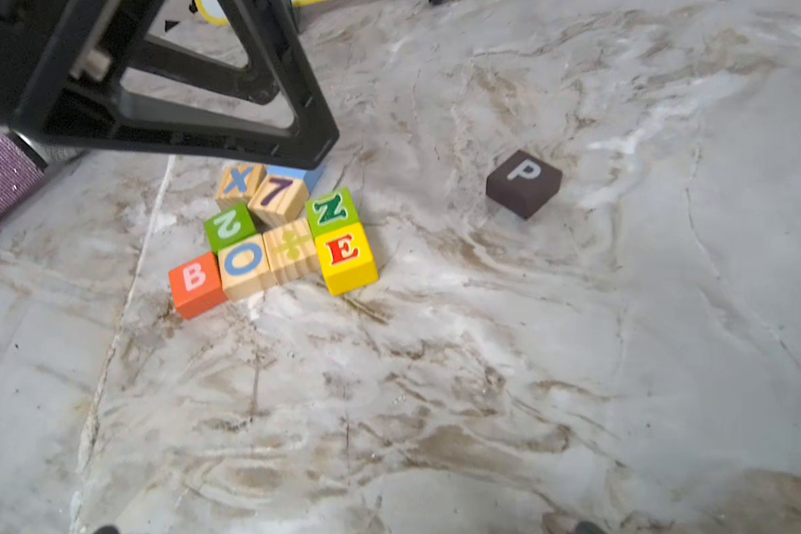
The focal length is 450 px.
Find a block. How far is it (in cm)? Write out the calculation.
Position in the image: (524, 184)
Edges: (497, 168), (549, 199)
Size in pixels = sqrt((549 - 497)**2 + (199 - 168)**2) = 61 px
Physical size ~ 3.3 cm
Depth = focal length * physical size / size in pixels = 450 * 3.3 / 61 = 24.3 cm
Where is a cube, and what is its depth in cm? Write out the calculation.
Position in the image: (345, 253)
Edges: (335, 230), (356, 288)
Size in pixels = sqrt((356 - 335)**2 + (288 - 230)**2) = 62 px
Physical size ~ 3.3 cm
Depth = focal length * physical size / size in pixels = 450 * 3.3 / 62 = 24.0 cm
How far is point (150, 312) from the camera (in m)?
0.281
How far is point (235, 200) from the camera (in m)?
0.303
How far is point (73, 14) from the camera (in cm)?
8.2
